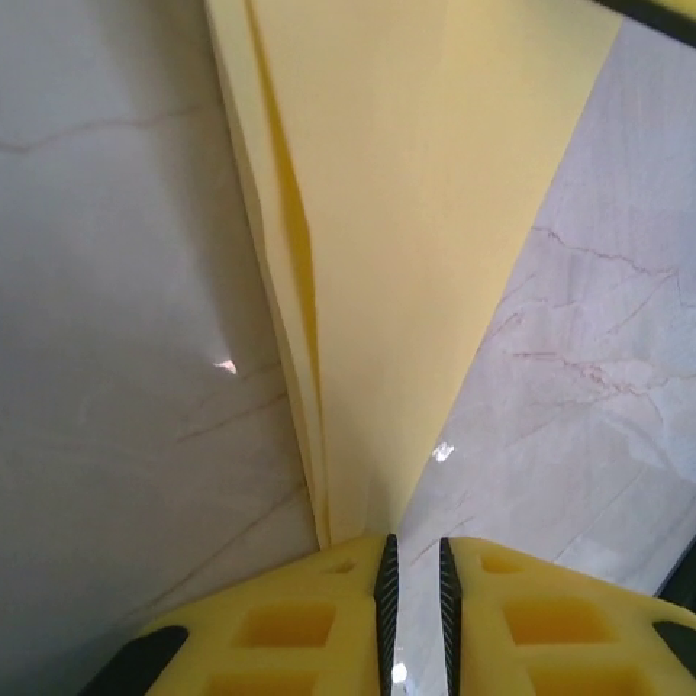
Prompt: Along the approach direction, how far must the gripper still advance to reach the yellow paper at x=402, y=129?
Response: 11 millimeters

